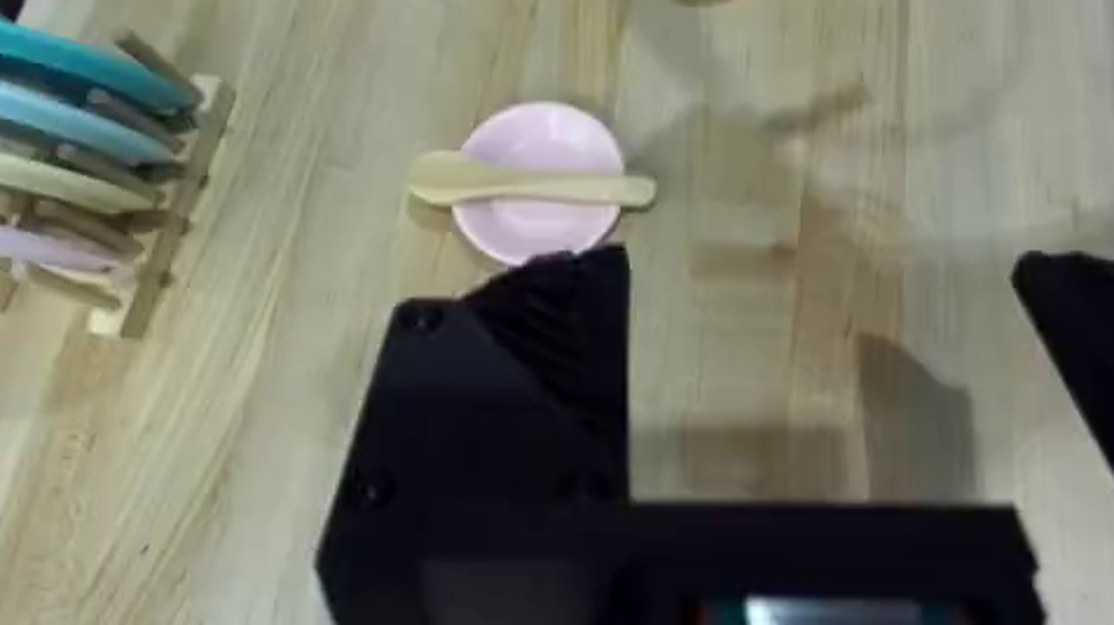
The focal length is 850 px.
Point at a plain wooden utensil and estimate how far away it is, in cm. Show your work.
Location: (534, 186)
Edges: (408, 178), (654, 181)
Size in the image = √((654 - 408)² + (181 - 178)²) = 246 px
True size ≈ 10.9 cm
Distance from the camera = focal length · true size / size in the image = 850 · 10.9 / 246 = 37.7 cm
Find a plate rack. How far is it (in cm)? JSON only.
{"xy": [31, 134], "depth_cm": 31.1}
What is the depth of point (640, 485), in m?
0.347
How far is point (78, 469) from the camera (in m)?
0.360
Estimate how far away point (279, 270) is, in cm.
38.6
